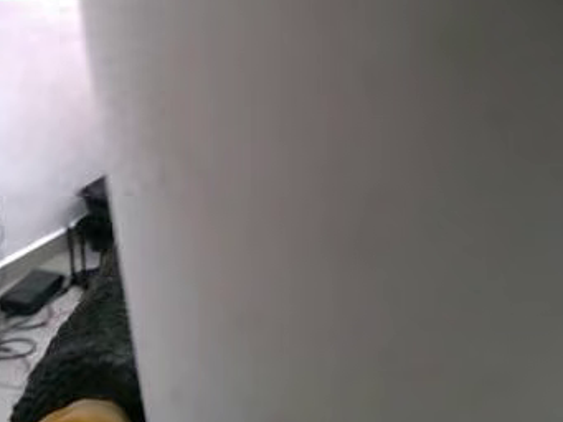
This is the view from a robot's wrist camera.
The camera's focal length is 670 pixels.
- lens-to-spot at (159, 192) distance: 2.1 inches
- the spot at (411, 322) depth value: 1.9 inches
- the spot at (524, 35) z distance from camera: 1.6 inches
- depth reading for the spot at (151, 281): 2.3 inches
- viewer distance to the spot at (408, 249): 1.9 inches
- the spot at (235, 332) range from camera: 2.1 inches
